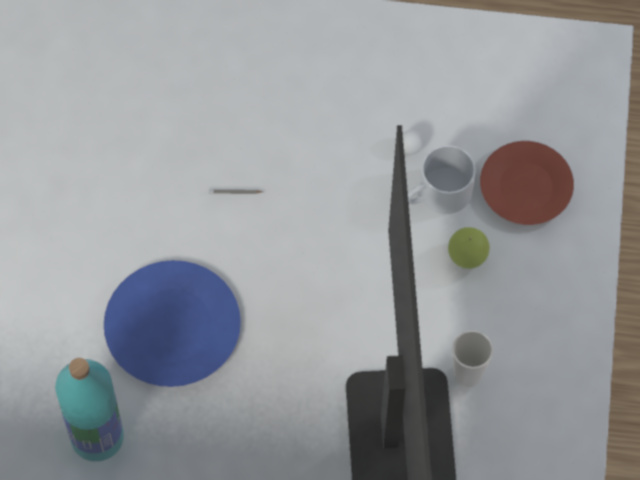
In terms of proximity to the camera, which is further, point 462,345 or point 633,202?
point 633,202

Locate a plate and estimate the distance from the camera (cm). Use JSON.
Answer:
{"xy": [527, 182], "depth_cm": 369.5}

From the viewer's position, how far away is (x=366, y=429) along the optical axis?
3497 mm

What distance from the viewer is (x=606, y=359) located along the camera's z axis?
11.687 feet

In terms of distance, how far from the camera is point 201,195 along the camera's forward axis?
12.091ft

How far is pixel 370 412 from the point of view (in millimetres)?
3510

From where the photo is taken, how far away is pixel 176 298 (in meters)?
3.599

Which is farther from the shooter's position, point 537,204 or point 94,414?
point 537,204

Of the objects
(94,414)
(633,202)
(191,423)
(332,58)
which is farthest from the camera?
(633,202)

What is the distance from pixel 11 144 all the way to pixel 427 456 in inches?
44.88

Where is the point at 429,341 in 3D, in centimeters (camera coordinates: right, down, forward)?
(18.3, 17.0, 357.4)

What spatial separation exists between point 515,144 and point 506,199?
10.2 centimetres

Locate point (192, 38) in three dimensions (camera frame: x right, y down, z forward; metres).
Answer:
(-0.228, -0.360, 3.816)

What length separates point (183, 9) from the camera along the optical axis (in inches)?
151.23

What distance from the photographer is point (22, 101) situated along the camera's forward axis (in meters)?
3.760

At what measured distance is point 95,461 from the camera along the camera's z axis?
3.481m

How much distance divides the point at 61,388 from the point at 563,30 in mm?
1171

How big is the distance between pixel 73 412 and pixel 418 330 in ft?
1.951
